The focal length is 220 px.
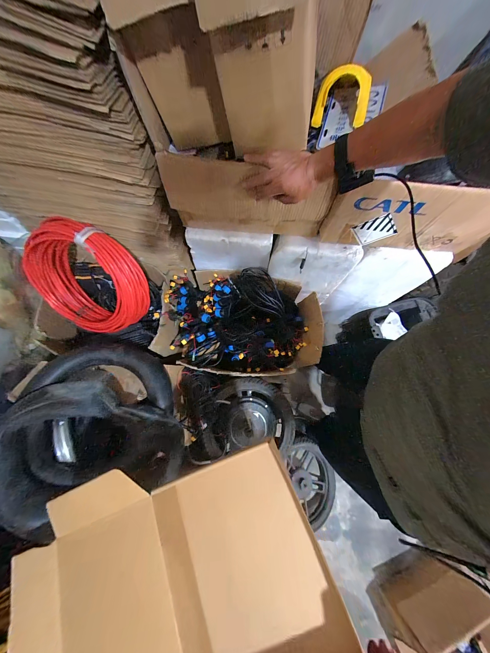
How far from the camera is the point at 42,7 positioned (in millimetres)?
311

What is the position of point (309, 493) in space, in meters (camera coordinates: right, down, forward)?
(0.297, 0.768, 1.025)

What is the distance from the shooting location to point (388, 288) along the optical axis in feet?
2.870

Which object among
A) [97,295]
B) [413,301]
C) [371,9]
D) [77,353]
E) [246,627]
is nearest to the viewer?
[246,627]

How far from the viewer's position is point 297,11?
0.969ft

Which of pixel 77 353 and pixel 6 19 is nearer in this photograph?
pixel 6 19

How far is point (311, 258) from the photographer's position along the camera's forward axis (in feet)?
2.365

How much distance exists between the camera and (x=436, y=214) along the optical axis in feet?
1.825

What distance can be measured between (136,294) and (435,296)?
1.221 meters

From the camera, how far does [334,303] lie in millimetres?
1046

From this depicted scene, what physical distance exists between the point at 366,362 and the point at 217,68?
1244 millimetres

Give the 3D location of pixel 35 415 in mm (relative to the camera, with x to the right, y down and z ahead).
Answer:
(-561, 238, 599)

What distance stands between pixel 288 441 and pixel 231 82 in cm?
117.4

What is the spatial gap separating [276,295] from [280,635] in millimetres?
863

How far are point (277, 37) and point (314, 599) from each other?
999 millimetres

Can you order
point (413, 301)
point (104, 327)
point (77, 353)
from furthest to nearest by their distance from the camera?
point (413, 301), point (104, 327), point (77, 353)

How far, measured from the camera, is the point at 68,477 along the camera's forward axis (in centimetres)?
62.2

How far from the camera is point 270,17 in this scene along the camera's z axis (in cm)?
30.0

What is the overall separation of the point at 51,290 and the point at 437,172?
3.771 ft

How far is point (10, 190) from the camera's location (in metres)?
0.611

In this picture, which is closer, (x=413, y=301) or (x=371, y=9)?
(x=371, y=9)

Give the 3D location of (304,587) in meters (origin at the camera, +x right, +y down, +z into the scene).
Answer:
(0.128, 0.563, 0.482)

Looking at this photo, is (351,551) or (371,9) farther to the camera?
(351,551)
